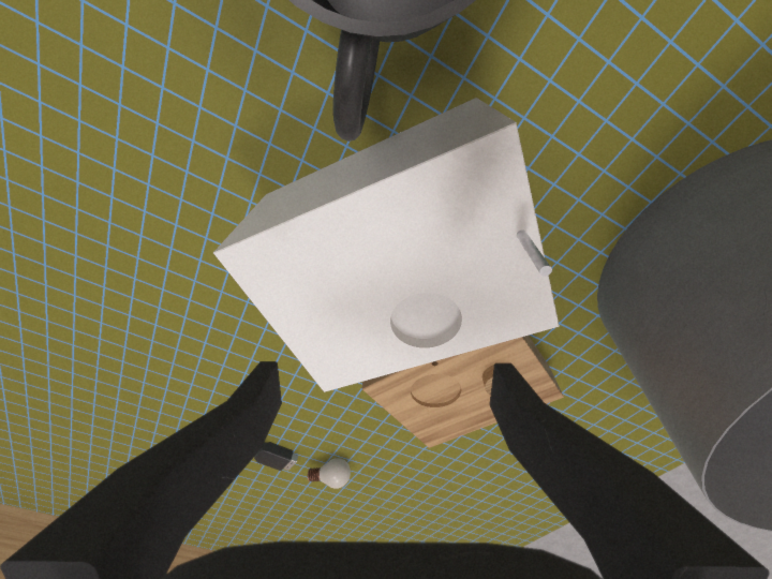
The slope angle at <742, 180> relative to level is 85 deg.
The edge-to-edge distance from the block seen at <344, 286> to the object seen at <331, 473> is 20 centimeters.
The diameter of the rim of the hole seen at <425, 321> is 4 centimeters.
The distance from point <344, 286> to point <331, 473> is 29 centimeters.
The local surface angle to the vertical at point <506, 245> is 90 deg.
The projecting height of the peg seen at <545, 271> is 3 centimeters.
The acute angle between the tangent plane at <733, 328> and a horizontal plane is 85 deg.
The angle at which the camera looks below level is 56 deg.
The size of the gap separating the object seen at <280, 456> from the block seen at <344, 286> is 20 centimeters.
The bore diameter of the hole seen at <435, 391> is 4 centimeters.
